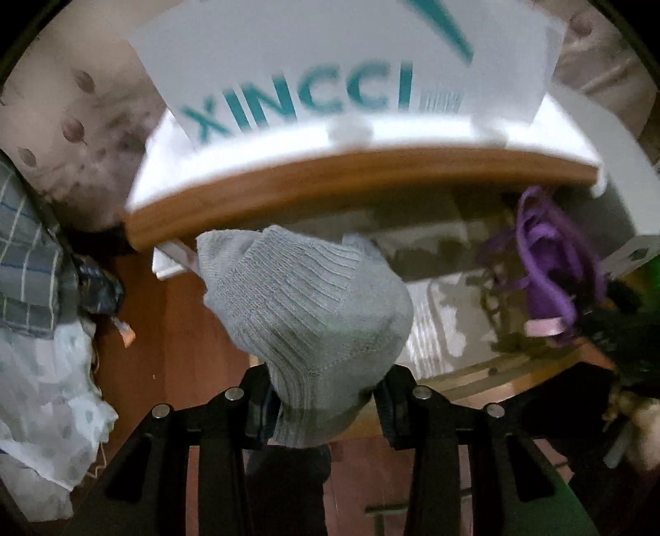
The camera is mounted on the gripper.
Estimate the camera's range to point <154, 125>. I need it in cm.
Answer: 37.5 cm.
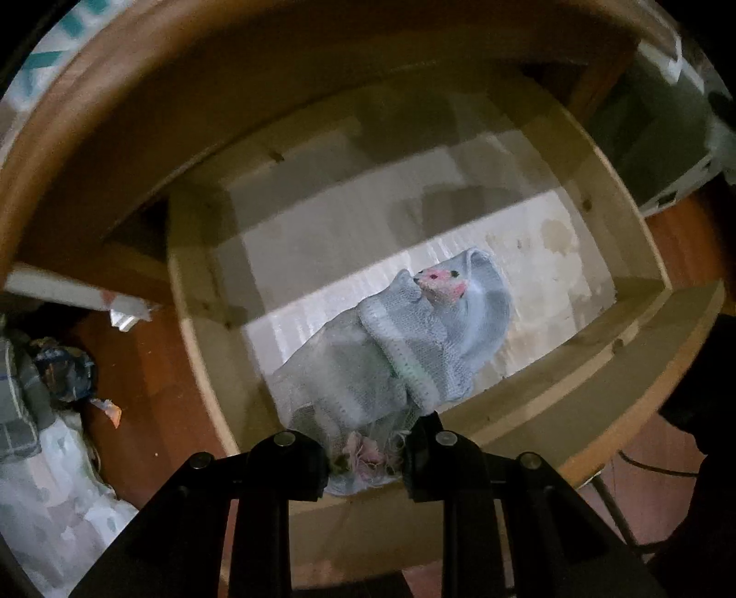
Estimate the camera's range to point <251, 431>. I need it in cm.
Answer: 16.8 cm.
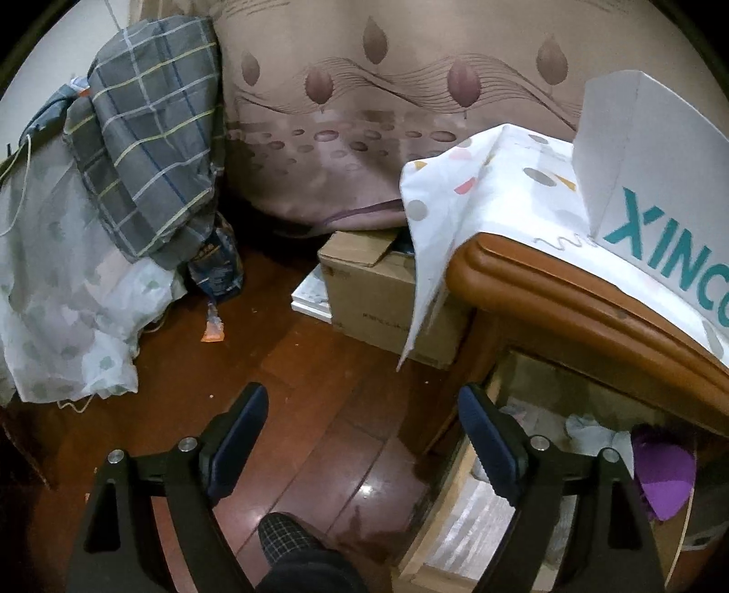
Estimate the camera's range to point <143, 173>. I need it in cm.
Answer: 43.2 cm.
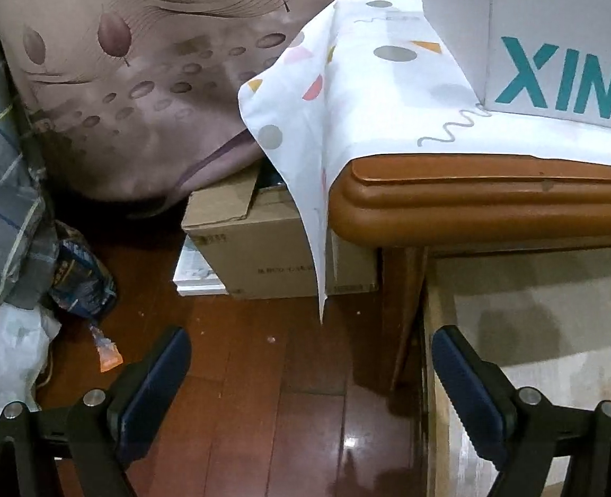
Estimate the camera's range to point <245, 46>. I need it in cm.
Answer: 41.0 cm.
